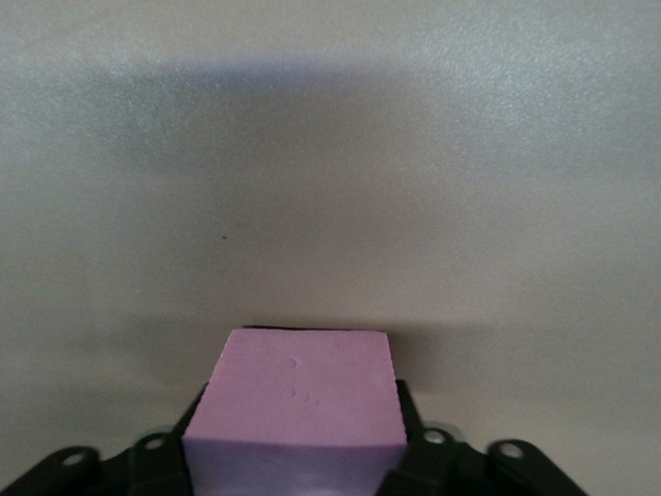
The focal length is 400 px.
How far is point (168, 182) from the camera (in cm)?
14.8
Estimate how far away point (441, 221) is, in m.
0.144
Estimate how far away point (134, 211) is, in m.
0.153
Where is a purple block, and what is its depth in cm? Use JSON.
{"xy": [296, 417], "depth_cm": 11.7}
